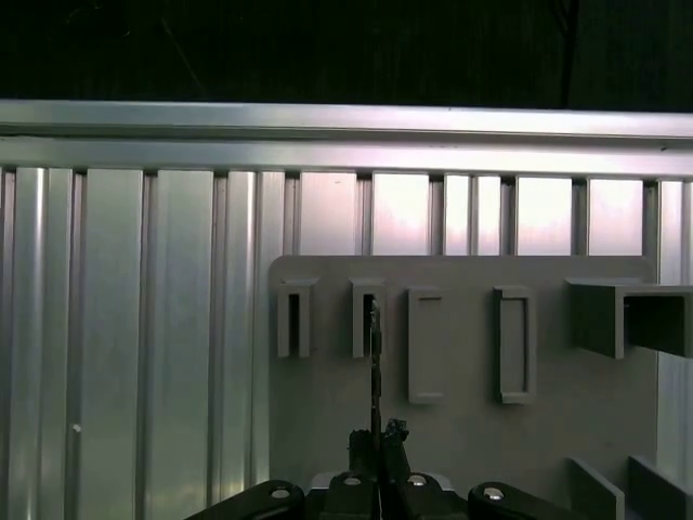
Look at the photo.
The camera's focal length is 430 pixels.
[request] Quick one: depth of the point at (232, 191)? In centimetres, please. Reply in plain English.
[reply] The depth is 23.7 cm.
[request] Quick one: depth of the point at (205, 492)? In centimetres, please. Reply in plain English.
[reply] The depth is 23.4 cm.
[request] Quick one: depth of the point at (330, 111)? In centimetres, please. Reply in plain English.
[reply] The depth is 23.6 cm.
[request] Quick one: depth of the point at (557, 87)? In centimetres, please. Reply in plain English.
[reply] The depth is 106.7 cm.
[request] Quick one: depth of the point at (113, 283)? In centimetres, please. Reply in plain English.
[reply] The depth is 23.5 cm.
